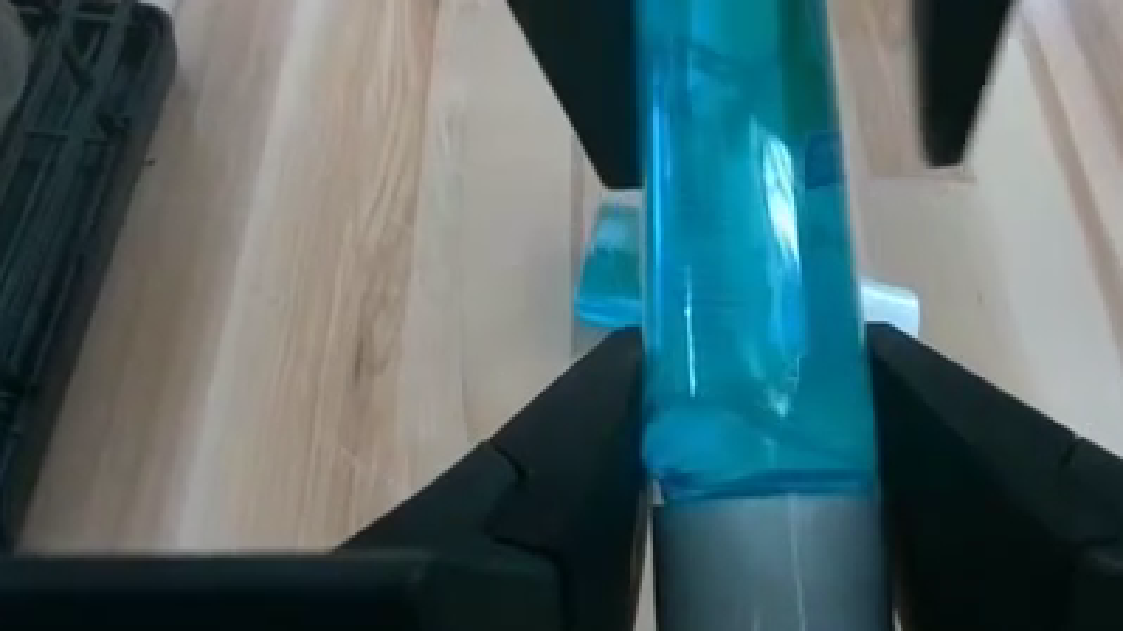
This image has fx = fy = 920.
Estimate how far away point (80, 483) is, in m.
0.20
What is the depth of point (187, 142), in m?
0.25
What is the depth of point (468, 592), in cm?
3.9
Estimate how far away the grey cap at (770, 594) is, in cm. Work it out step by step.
Physical size ≈ 2.0 cm
Edges: (657, 594), (885, 594)
Size in pixels = 885 − 657 = 228 px
Distance = focal length × physical size ÷ size in pixels = 920 × 2.0 ÷ 228 = 8.1 cm
